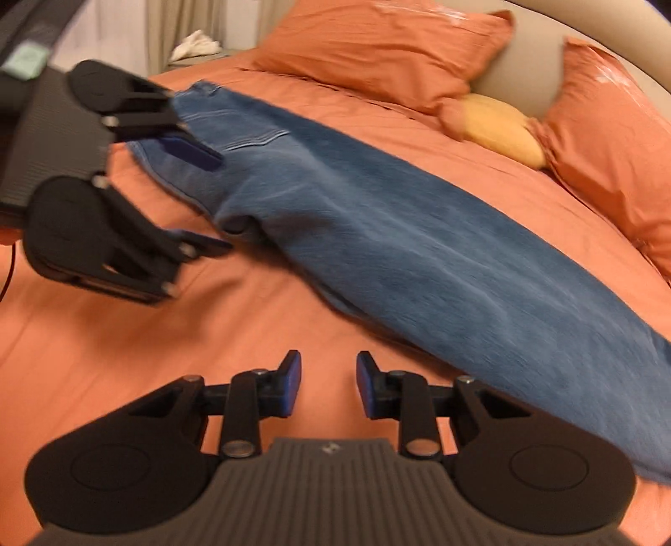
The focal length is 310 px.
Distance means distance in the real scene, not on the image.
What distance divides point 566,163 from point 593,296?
0.34 meters

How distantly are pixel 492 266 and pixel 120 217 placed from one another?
283 millimetres

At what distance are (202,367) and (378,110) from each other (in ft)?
1.87

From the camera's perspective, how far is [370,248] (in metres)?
0.21

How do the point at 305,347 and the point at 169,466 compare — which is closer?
the point at 169,466

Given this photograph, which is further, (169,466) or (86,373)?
(86,373)

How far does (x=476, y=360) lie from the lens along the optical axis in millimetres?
186

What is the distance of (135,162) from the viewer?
1.118ft

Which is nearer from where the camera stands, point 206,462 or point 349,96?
point 206,462

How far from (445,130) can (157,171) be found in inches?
19.26

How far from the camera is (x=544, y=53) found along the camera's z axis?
468mm

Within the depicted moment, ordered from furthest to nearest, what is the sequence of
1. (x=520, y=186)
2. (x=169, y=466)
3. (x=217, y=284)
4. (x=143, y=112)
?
(x=520, y=186) > (x=217, y=284) > (x=143, y=112) > (x=169, y=466)

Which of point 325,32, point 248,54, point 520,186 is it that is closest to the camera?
point 520,186

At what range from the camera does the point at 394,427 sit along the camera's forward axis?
16.7cm

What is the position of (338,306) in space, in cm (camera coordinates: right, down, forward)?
(0.1, 1.7, 22.0)

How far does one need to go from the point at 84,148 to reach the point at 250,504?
0.552 ft

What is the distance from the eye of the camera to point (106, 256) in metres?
0.11

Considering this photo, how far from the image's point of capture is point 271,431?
0.522 feet

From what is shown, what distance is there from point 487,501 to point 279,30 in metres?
0.96

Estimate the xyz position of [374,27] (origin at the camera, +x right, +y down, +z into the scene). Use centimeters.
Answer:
(8.4, -56.5, 51.4)

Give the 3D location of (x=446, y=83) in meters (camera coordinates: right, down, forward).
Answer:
(0.219, -0.398, 0.502)

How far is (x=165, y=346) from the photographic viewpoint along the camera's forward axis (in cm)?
18.6

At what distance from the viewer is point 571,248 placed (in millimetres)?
332
